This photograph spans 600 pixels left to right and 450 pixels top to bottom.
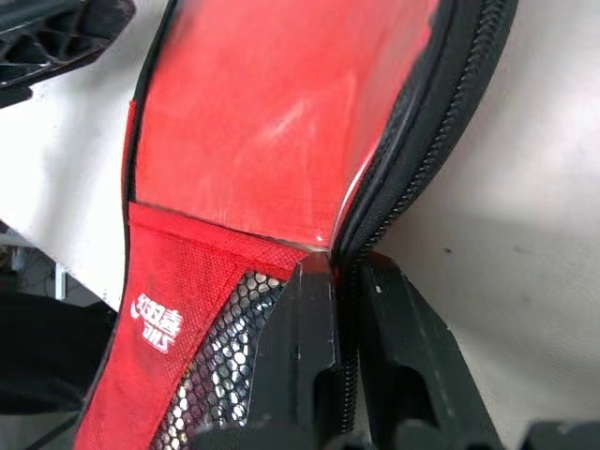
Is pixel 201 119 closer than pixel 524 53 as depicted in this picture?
No

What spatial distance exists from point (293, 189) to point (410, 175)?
1.66 inches

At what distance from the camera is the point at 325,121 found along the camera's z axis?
10.3 cm

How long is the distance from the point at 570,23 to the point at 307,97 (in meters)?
0.066

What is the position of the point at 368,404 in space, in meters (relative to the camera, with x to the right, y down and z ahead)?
(0.014, 0.035, 0.071)

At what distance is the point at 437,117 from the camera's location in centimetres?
6.8

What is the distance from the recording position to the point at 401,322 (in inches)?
2.64

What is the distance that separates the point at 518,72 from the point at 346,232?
62mm

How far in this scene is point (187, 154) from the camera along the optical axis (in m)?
0.142

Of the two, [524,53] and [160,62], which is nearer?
[524,53]

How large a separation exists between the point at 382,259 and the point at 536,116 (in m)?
0.054

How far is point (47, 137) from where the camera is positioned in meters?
0.283

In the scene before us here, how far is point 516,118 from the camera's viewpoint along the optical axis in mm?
92

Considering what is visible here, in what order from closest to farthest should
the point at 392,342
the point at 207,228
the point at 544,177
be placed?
the point at 392,342
the point at 544,177
the point at 207,228

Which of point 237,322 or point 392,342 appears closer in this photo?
point 392,342

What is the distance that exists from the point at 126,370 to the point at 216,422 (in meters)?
0.054

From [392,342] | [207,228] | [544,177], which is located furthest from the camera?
[207,228]

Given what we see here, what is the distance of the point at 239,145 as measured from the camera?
12.4 cm

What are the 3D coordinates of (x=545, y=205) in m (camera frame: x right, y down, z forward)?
(0.060, -0.004, 0.088)

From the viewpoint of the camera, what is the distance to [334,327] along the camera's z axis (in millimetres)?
66

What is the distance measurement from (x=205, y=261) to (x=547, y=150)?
10.1 centimetres

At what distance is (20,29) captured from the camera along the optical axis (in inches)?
4.96

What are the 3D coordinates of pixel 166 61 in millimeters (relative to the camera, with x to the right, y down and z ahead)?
(-57, -72, 160)
